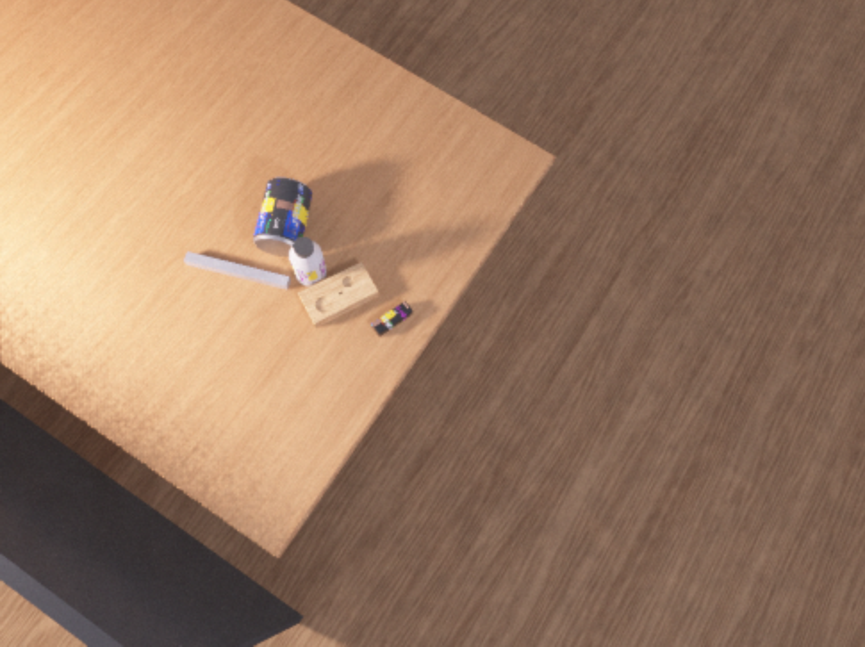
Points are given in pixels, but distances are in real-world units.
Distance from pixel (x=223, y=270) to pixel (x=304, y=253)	16.3 centimetres
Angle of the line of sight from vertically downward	18°
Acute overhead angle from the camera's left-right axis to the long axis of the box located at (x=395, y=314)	37°
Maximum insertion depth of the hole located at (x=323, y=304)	0.4 centimetres
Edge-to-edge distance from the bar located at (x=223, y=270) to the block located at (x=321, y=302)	2.4 centimetres
